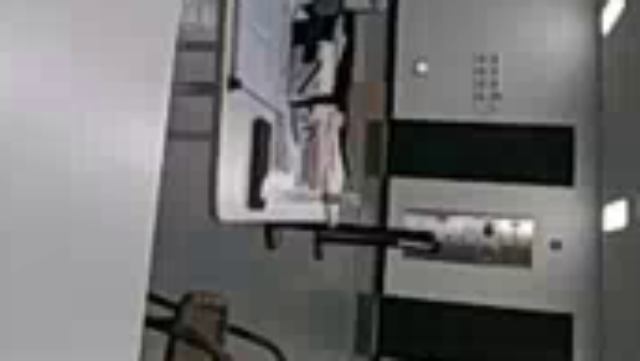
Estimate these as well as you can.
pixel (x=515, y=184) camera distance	844.2 cm.
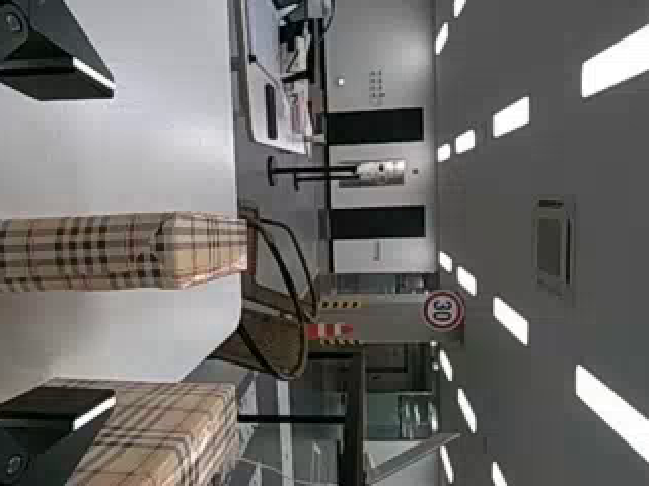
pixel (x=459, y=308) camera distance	473.6 cm.
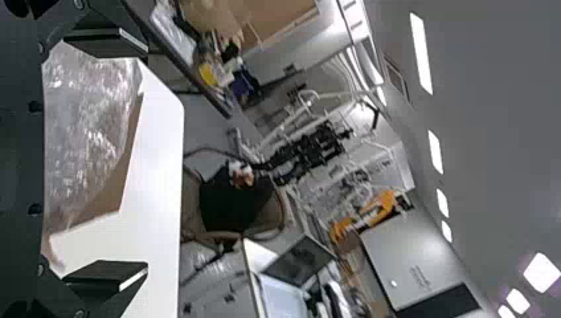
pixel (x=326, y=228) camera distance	585.0 cm.
